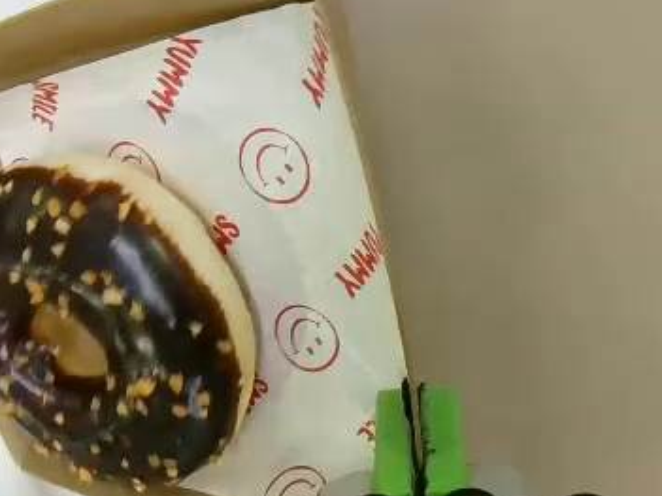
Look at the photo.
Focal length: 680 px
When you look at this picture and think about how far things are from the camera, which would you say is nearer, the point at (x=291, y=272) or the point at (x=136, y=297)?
The point at (x=136, y=297)
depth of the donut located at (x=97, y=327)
About 151 mm
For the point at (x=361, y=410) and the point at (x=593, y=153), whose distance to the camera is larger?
The point at (x=593, y=153)
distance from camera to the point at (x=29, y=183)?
About 154 mm
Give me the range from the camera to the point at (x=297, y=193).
About 163 mm
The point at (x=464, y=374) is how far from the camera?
About 280 mm
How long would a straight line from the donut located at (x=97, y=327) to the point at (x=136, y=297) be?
About 14 mm
